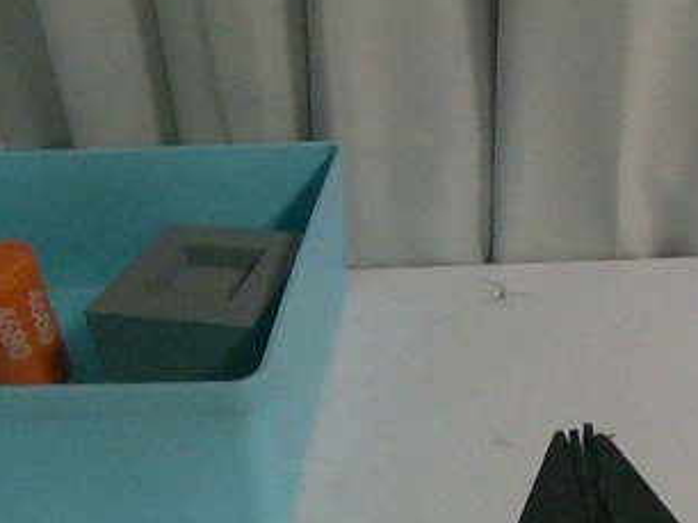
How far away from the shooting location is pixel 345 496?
0.460 meters

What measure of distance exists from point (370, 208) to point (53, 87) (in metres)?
0.214

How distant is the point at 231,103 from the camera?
1.883ft

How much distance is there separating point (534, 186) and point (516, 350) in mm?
116

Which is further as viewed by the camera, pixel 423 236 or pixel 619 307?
pixel 423 236

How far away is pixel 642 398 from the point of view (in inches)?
19.53

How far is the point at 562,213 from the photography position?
1.971 feet

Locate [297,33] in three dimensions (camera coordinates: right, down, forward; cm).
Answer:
(-3.0, -13.9, 55.8)

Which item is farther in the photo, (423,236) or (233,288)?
(423,236)

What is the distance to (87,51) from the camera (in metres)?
0.559

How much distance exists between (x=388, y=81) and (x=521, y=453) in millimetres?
239

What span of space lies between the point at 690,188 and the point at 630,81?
10.1cm

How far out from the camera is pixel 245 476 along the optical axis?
1.336ft

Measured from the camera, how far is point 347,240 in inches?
24.61

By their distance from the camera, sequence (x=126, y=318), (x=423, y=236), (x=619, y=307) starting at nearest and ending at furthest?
(x=126, y=318)
(x=619, y=307)
(x=423, y=236)

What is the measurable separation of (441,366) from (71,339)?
0.236 metres

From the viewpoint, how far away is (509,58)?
539 mm

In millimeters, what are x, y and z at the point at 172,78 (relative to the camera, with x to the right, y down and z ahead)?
(-106, -112, 572)

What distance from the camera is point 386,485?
0.464 meters

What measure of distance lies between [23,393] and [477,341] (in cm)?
26.8

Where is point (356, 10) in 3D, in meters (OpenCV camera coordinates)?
(0.005, -0.147, 0.533)

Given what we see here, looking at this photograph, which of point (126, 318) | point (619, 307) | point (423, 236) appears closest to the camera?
point (126, 318)
